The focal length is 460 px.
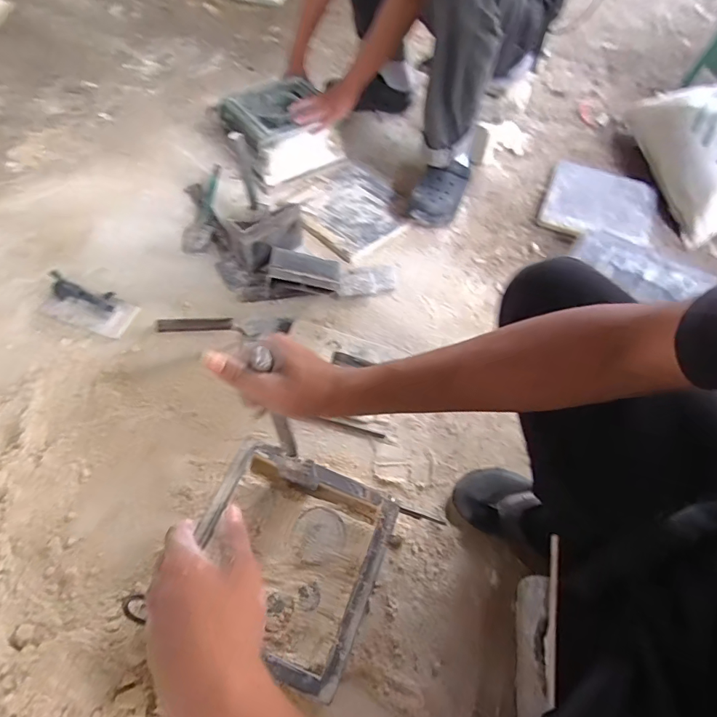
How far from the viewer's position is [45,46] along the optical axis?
4.721 feet

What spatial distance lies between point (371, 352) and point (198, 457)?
1.191 feet

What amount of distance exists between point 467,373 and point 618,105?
1.468 m

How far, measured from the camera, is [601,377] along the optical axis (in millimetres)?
361

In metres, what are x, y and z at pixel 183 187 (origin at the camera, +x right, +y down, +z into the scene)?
(-0.419, -0.408, 1.091)

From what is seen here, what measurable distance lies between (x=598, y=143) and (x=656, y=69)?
528 mm

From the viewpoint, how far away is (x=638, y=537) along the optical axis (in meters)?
0.430

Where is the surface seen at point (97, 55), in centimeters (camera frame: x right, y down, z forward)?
(-83.1, -96.6, 145.3)

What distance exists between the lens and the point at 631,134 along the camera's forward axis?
1290mm

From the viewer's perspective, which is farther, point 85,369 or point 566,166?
point 566,166

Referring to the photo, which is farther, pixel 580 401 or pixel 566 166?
pixel 566 166

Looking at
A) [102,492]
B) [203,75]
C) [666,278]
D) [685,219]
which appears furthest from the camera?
[203,75]

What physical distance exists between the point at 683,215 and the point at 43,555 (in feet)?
4.925

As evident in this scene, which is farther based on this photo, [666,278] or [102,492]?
[666,278]

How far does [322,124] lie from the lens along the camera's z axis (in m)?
1.051

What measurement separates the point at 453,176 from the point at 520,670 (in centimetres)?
93.1

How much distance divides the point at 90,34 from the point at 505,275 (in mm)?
1535

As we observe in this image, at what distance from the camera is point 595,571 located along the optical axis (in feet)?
1.452

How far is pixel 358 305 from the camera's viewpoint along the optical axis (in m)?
0.936

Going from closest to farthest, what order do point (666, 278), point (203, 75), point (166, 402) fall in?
point (166, 402)
point (666, 278)
point (203, 75)

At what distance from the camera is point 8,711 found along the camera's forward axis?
57.6 cm

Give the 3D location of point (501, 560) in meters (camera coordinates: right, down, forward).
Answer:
(0.217, 0.306, 0.691)

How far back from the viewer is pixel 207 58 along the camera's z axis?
4.701ft
